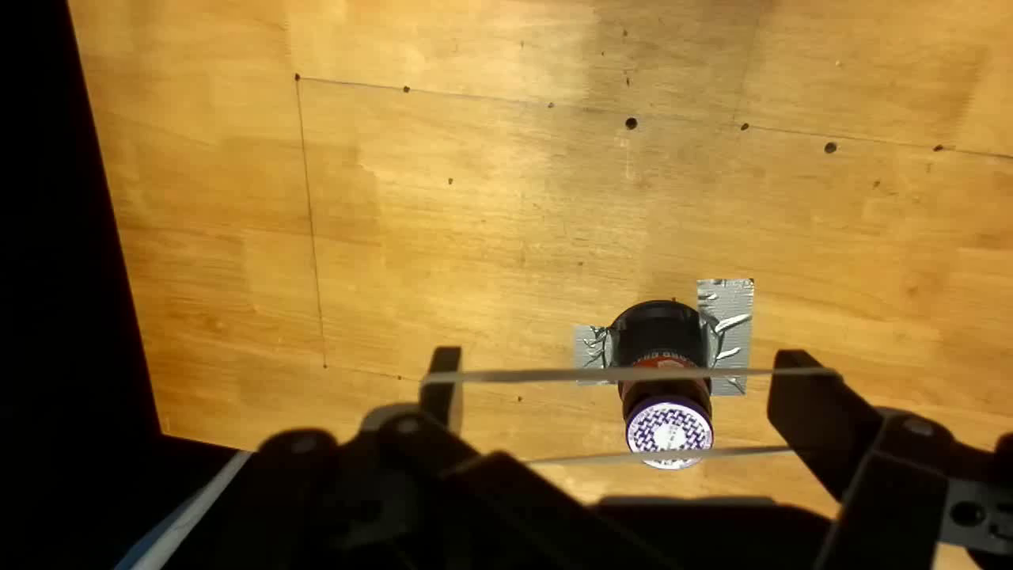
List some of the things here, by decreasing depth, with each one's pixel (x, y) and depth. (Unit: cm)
- silver duct tape: [593, 345], 58.4 cm
- silver duct tape: [725, 306], 54.1 cm

